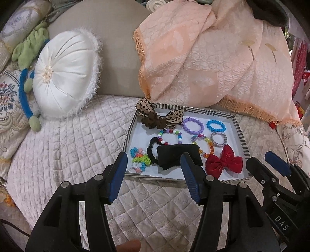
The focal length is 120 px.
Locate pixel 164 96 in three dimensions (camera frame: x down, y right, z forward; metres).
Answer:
(-0.114, 0.039, 0.427)

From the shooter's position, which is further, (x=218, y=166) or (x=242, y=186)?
(x=218, y=166)

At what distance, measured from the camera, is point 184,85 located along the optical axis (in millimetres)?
388

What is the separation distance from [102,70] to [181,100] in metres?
0.341

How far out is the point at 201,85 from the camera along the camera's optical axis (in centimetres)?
36.0

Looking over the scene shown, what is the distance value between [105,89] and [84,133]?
250mm

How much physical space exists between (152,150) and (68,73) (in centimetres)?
36.3

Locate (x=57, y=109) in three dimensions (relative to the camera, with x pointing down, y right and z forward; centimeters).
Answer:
(-6.4, -35.2, 33.2)

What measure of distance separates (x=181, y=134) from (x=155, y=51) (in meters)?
0.264

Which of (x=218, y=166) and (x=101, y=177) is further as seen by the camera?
(x=218, y=166)

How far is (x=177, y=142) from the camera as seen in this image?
0.311 m

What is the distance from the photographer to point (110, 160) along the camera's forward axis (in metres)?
0.279

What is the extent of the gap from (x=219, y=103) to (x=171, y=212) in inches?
15.06

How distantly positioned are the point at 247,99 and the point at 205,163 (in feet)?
1.003

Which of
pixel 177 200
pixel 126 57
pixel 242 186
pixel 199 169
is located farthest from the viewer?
pixel 126 57

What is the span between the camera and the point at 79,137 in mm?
323

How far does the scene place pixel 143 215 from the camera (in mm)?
192

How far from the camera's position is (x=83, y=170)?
9.95 inches

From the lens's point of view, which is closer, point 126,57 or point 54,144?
point 54,144

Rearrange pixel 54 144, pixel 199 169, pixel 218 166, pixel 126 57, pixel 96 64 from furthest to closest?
1. pixel 126 57
2. pixel 96 64
3. pixel 54 144
4. pixel 218 166
5. pixel 199 169

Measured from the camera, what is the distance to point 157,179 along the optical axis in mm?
230

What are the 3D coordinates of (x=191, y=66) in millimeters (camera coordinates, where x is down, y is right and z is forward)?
(-199, 125, 344)

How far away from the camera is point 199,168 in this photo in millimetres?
89
